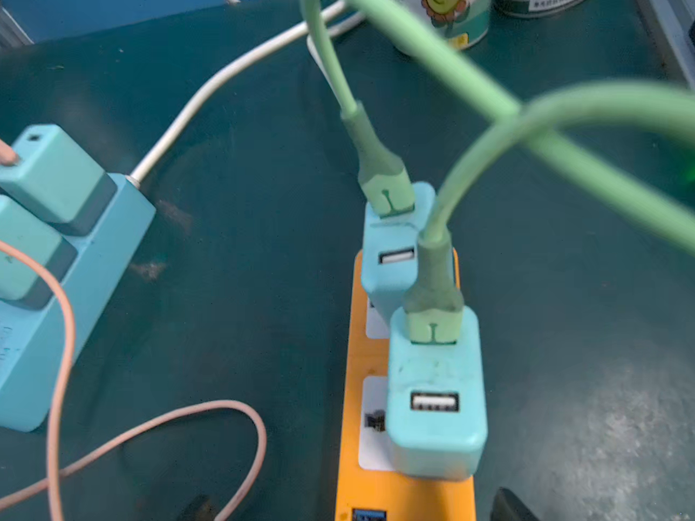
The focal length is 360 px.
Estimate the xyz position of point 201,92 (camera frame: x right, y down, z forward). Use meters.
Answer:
(-0.120, -0.127, 0.312)

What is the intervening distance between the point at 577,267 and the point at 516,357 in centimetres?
5.8

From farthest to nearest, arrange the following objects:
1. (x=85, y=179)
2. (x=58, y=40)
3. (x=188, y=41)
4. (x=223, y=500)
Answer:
(x=58, y=40), (x=188, y=41), (x=85, y=179), (x=223, y=500)

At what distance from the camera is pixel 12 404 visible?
18.4cm

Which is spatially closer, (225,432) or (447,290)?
(447,290)

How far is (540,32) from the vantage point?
0.937ft

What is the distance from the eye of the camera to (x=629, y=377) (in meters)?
0.153

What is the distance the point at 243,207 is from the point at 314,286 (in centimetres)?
8.4

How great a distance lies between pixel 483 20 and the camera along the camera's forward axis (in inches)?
10.96

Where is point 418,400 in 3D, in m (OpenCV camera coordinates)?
(0.019, 0.035, 0.093)

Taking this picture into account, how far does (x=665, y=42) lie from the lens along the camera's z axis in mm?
258

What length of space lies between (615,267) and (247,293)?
0.650ft

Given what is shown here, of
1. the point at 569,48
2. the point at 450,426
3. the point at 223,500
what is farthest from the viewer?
the point at 569,48

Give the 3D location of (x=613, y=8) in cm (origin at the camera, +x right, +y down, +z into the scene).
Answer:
(19.6, -17.3, 28.3)

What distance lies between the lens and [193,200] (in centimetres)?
26.7

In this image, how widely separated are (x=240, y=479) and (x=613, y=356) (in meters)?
0.178

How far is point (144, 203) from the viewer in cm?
25.7

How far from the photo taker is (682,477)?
0.131 meters

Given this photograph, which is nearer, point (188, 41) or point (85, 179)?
point (85, 179)

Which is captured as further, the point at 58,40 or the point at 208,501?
the point at 58,40

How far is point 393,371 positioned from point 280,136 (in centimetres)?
22.9

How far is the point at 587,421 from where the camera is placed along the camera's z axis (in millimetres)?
147

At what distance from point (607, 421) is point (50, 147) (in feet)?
0.972
